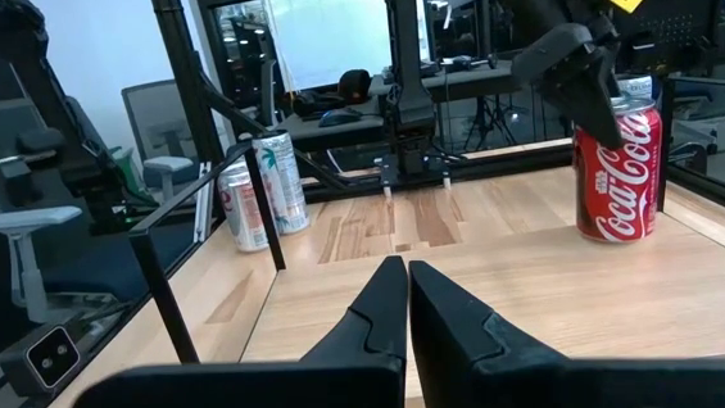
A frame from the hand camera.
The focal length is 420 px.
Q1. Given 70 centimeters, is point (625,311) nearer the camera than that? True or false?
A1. True

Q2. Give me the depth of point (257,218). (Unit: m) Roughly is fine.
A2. 0.60 meters

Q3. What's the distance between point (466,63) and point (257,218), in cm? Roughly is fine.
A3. 96 centimeters

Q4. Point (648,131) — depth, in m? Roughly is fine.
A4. 0.33 meters

